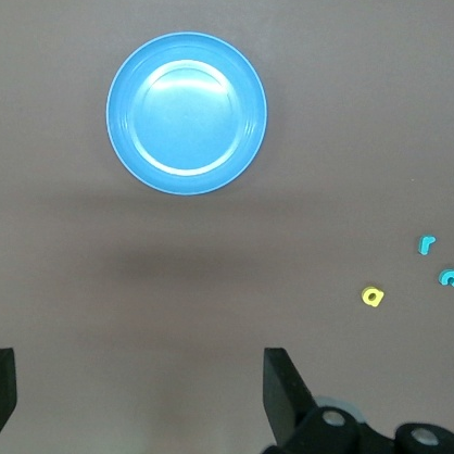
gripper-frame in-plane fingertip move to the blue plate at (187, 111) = Right: 4 cm and up: 14 cm.
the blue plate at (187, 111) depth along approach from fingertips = 39 cm.
